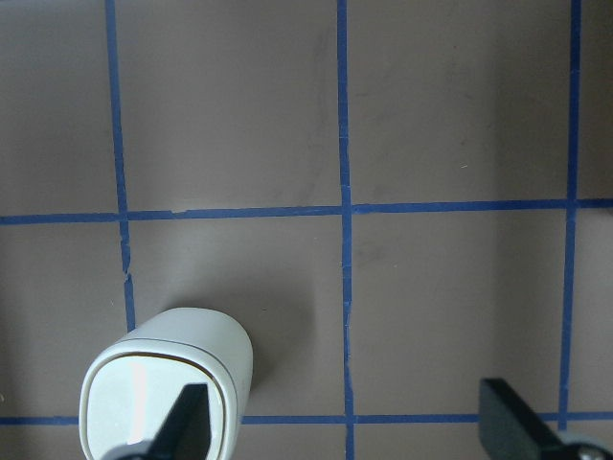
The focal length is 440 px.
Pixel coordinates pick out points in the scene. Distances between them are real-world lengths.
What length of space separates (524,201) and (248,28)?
0.339m

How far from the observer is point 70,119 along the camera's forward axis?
47.0 cm

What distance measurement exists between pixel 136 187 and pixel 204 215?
3.11 inches

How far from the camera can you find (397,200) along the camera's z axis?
471 millimetres

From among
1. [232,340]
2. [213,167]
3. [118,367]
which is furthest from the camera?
[213,167]

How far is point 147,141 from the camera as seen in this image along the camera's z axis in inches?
18.55

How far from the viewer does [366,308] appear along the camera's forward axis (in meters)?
0.486

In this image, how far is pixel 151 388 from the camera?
36.3cm

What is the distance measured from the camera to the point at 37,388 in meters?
0.512

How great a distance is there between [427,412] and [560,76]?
38.5 centimetres

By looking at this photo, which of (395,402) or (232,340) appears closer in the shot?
(232,340)

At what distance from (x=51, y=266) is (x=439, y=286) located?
42.9cm

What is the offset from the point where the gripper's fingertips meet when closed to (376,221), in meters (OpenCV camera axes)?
(0.058, -0.066, 0.314)

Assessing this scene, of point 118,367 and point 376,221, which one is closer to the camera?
point 118,367

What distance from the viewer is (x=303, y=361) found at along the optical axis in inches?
19.52

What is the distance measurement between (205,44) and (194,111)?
69mm

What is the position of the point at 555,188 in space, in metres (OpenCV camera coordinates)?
(0.254, -0.041, 0.462)

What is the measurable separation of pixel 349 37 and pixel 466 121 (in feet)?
0.487

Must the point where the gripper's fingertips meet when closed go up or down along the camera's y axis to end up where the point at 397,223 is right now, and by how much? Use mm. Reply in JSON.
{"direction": "up", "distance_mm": 64}

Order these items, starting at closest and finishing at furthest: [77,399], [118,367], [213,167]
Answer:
[118,367] → [213,167] → [77,399]

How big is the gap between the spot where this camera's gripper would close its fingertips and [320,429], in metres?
0.385

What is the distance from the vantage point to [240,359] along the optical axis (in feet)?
1.396

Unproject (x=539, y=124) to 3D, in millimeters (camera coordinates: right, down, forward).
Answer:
(234, -106, 455)

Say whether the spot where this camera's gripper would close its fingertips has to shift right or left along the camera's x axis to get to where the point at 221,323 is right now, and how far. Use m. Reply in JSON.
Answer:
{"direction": "left", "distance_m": 0.103}

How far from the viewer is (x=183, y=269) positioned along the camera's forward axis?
48.9 cm

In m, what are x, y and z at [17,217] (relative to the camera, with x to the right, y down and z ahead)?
(-0.325, -0.011, 0.487)

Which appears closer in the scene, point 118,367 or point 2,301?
point 118,367
